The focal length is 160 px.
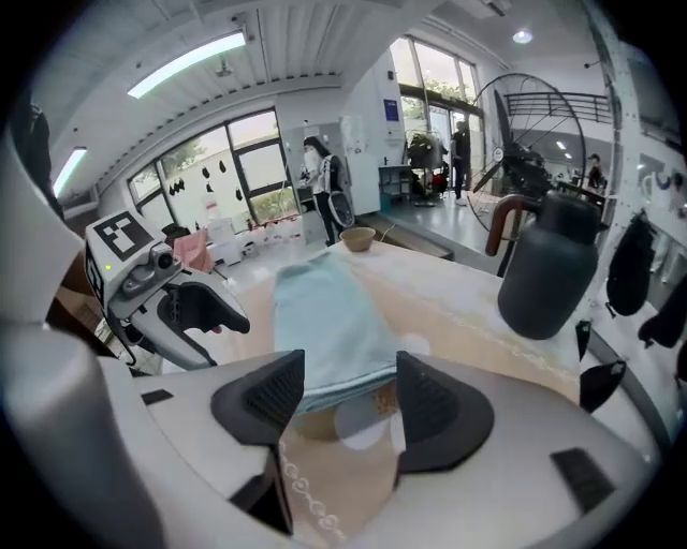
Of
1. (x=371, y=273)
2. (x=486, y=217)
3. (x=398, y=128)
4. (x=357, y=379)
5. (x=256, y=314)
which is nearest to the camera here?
(x=357, y=379)

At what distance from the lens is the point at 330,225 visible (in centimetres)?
214.0

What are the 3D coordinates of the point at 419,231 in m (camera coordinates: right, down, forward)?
(0.950, -0.526, 1.947)

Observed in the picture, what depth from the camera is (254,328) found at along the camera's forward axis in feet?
0.974

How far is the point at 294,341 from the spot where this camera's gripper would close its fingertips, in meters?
0.159

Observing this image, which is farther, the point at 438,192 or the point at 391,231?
the point at 438,192

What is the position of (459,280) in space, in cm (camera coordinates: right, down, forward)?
(26.1, 2.0, 32.4)

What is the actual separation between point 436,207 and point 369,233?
2869 millimetres

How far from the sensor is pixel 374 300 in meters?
0.322

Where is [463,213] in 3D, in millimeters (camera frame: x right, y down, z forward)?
(1914, -944, 2208)

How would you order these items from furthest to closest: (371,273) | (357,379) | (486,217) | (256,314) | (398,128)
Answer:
1. (398,128)
2. (486,217)
3. (371,273)
4. (256,314)
5. (357,379)

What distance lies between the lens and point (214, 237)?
245.5 cm

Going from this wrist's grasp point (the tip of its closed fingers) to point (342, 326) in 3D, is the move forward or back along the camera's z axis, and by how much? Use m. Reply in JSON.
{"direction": "forward", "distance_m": 0.137}

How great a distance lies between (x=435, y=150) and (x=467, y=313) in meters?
3.976

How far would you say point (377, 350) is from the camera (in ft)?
0.665

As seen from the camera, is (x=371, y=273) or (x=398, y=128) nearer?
(x=371, y=273)

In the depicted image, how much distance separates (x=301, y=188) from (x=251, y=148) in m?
1.439

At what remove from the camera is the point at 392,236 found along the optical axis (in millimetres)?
2013

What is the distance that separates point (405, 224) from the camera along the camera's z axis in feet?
7.173

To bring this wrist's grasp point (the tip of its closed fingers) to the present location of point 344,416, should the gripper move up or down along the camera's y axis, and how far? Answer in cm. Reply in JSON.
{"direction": "down", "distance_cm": 12.2}

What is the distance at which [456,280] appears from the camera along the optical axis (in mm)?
326

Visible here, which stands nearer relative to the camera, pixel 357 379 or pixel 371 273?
pixel 357 379

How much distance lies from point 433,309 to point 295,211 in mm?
3400

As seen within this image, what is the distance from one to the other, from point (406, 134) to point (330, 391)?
428.6 centimetres

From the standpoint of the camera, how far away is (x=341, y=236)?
1.763 feet

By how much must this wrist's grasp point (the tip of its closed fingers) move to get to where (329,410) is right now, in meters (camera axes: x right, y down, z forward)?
(-0.014, 0.120, 0.058)

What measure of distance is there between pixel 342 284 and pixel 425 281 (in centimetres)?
18.8
